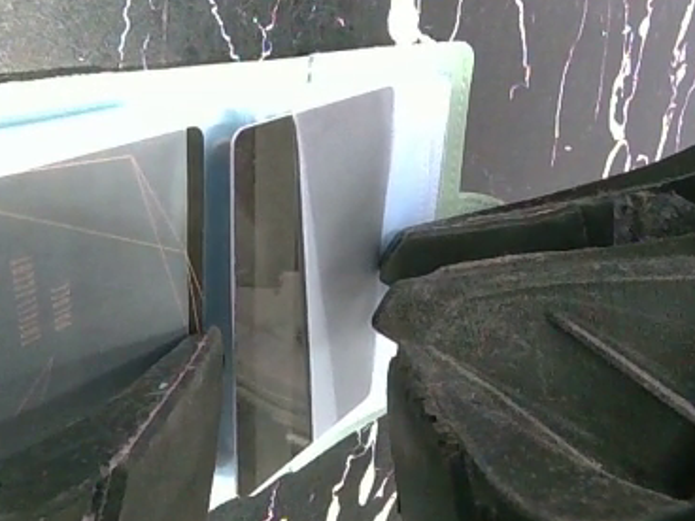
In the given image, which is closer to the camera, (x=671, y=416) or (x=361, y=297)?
(x=671, y=416)

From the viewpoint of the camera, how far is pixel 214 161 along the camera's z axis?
133 mm

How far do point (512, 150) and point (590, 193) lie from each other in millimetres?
57

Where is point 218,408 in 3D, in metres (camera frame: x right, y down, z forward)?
(-0.026, 0.030, 0.148)

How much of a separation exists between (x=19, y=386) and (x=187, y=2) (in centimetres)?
7.0

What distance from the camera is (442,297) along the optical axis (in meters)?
0.153

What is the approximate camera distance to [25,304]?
0.362ft

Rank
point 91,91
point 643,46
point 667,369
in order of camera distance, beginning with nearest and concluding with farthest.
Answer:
point 91,91, point 667,369, point 643,46

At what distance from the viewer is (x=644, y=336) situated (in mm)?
150

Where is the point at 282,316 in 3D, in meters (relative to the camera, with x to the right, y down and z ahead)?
(-0.014, 0.012, 0.157)

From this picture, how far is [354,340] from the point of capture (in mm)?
184

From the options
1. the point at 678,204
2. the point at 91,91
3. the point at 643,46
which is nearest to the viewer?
the point at 91,91

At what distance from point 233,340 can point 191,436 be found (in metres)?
0.035

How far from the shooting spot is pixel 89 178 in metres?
0.112

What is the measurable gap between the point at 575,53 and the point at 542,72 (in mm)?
20

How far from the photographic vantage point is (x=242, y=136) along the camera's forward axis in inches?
5.23

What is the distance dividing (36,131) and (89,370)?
4.2 cm

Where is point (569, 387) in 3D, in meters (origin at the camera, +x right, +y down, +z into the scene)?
(0.046, 0.027, 0.156)

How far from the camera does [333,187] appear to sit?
0.161 m

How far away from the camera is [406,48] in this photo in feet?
0.577

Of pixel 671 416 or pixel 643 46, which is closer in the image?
pixel 671 416

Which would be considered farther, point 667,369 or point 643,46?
point 643,46

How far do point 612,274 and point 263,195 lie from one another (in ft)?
0.225
